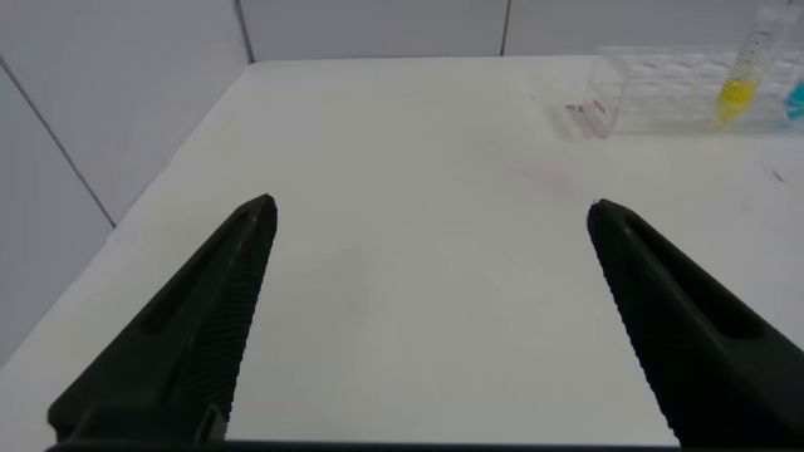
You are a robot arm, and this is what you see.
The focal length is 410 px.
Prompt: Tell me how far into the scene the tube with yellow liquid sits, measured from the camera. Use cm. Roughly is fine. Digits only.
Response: 37

